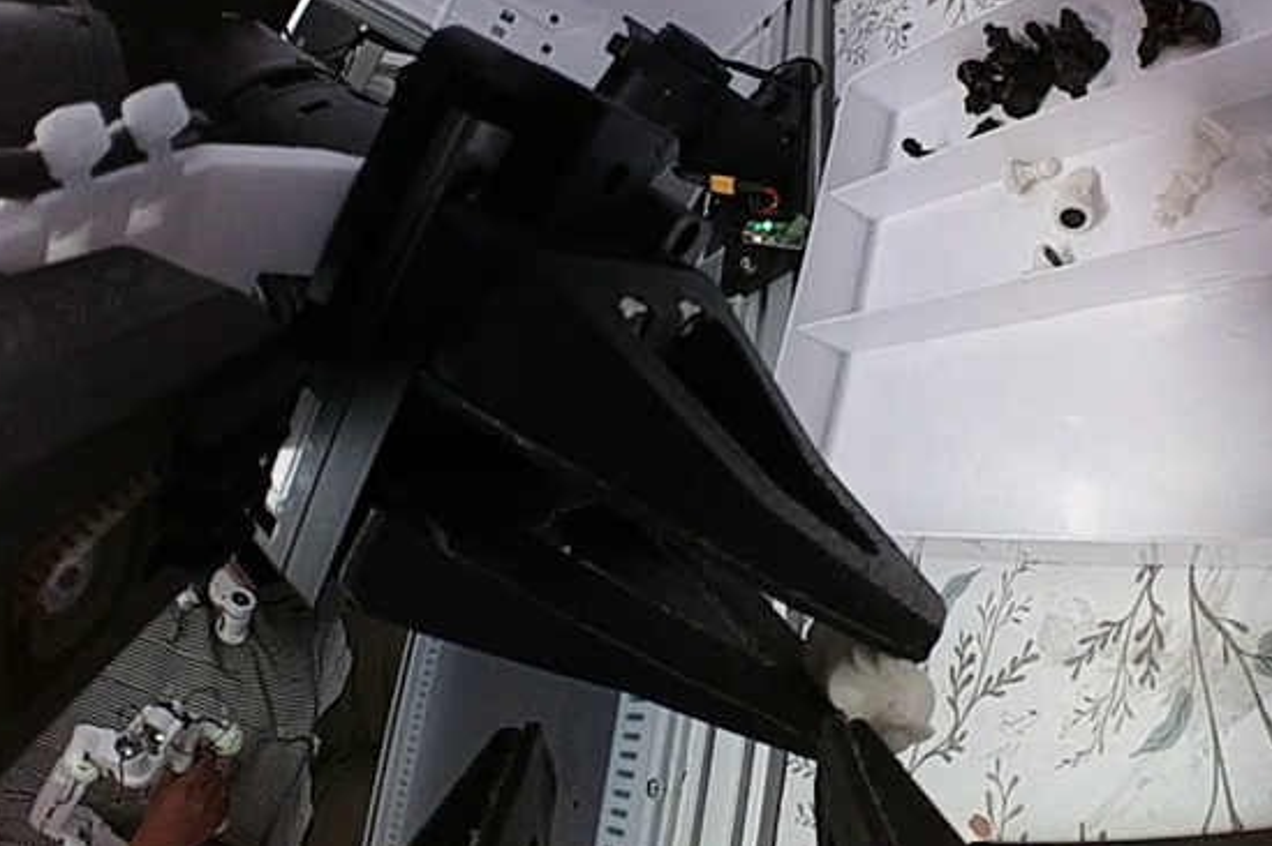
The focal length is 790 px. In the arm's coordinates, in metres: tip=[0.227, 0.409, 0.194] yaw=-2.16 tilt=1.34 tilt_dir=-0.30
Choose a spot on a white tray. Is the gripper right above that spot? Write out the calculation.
White tray: pixel (1145, 401)
Going straight down, the gripper lands at: (680, 758)
Error right in the picture: about 0.038 m
Error up in the picture: about 0.129 m
Picture right, in the arm's axes = (cos(yaw), sin(yaw)) = (cos(-2.16), sin(-2.16)) = (-0.556, -0.831)
Picture up, in the arm's axes = (-sin(yaw), cos(yaw)) = (0.831, -0.556)
Move = error right * picture right + error up * picture up = 0.038 * (-0.556, -0.831) + 0.129 * (0.831, -0.556) = (0.086, -0.103) m
New position = tip + move = (0.227, 0.409) + (0.086, -0.103) = (0.313, 0.306) m
Length of the move = sqrt(0.086^2 + (-0.103)^2) = 0.134 m
Lined up (within 0.02 m)? 0.134 >= 0.02, so no
